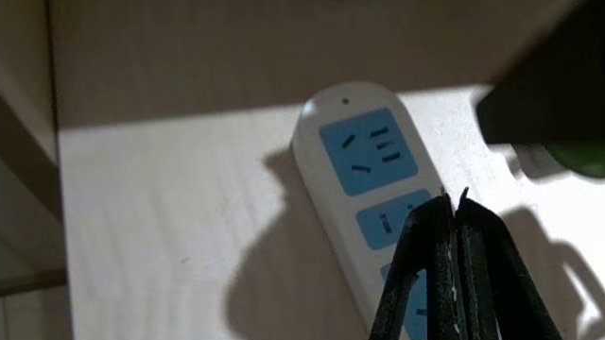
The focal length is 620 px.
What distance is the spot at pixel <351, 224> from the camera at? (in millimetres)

258 mm

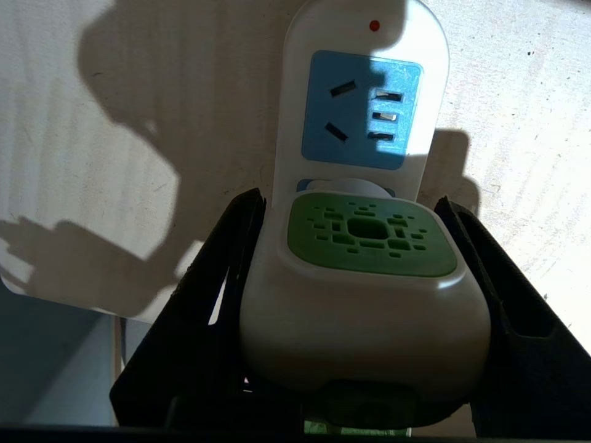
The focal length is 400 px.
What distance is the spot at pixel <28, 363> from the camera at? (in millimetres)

999 mm

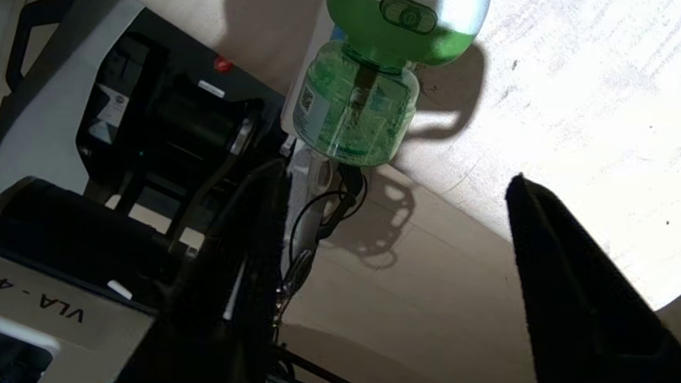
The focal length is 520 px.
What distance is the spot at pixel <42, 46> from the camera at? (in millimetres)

884 mm

